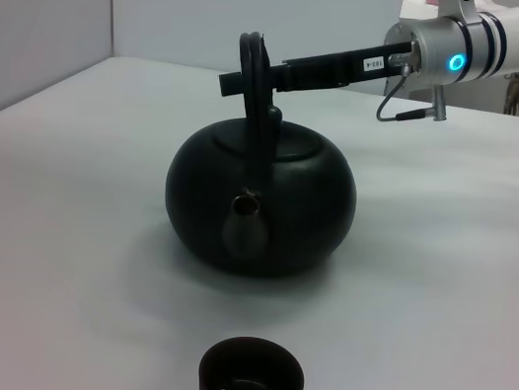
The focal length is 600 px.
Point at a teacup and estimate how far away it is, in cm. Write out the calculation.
Location: (252, 377)
Endpoints: (198, 375), (303, 375)
Size in the image = 303 - 198 = 105 px
Actual size ≈ 5.1 cm
Depth = focal length · actual size / size in the image = 600 · 5.1 / 105 = 29.1 cm
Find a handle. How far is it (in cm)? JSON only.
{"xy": [254, 79], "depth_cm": 36.3}
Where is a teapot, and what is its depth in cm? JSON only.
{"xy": [259, 203], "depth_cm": 36.3}
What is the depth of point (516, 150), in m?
0.663
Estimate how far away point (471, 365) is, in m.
0.353
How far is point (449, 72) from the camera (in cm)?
44.5
